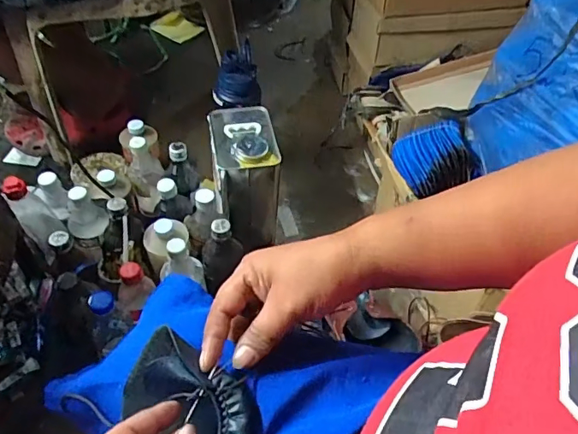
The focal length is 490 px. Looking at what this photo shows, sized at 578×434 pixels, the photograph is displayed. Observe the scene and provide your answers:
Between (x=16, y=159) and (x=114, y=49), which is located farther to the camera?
(x=114, y=49)

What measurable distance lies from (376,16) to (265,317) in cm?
83.5

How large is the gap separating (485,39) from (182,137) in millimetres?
741

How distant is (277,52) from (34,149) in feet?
2.364

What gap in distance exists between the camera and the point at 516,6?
3.278 ft

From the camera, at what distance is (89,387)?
405 mm

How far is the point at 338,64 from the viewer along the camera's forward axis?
129.4 cm

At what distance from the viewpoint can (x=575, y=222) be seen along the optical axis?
0.998ft

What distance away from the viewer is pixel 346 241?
346 mm

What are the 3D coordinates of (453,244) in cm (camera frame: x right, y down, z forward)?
(11.0, 1.9, 32.9)

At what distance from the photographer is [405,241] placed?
337mm

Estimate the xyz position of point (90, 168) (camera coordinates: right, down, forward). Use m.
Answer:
(-0.392, -0.095, 0.968)

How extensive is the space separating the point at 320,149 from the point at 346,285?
0.811m

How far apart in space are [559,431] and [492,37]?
1.048m

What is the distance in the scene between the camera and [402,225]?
34.1 cm

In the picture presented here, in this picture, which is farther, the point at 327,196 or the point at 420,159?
the point at 327,196

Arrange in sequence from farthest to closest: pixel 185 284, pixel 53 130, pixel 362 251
1. pixel 53 130
2. pixel 185 284
3. pixel 362 251

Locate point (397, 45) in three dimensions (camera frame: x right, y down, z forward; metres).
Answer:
(0.222, -0.353, 1.009)

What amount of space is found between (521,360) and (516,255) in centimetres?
15.4

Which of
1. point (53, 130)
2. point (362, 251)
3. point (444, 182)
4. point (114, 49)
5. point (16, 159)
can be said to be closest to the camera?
point (362, 251)

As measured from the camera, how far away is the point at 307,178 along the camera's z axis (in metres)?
1.124

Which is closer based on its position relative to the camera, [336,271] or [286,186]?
[336,271]

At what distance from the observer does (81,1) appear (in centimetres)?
78.1
